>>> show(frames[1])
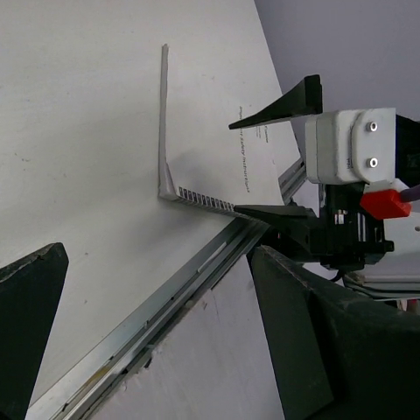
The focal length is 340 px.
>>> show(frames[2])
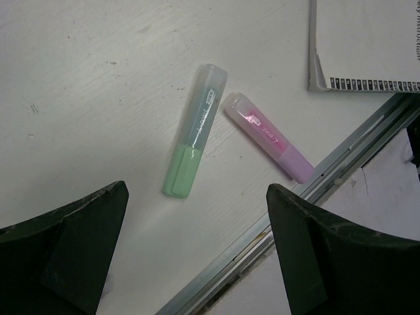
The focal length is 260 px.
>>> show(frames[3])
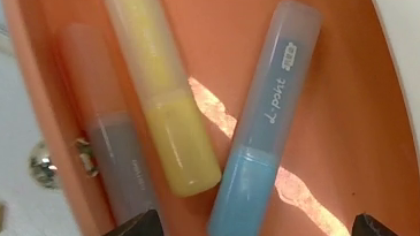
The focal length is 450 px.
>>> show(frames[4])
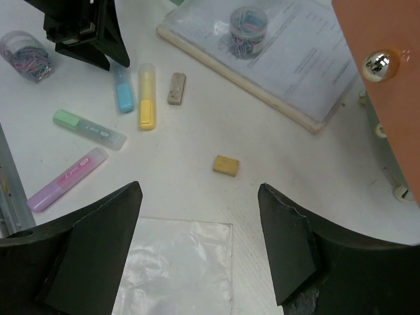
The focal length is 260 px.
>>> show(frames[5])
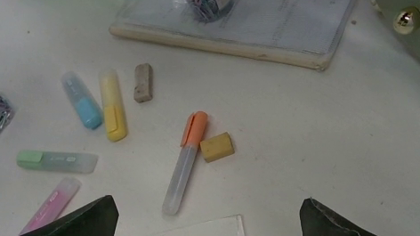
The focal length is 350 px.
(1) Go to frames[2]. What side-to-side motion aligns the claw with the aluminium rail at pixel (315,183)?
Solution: Roughly 13.3 cm right.
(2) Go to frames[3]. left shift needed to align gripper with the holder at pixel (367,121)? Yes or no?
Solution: no
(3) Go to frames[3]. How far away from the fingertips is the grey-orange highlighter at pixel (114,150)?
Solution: Looks like 7.1 cm.
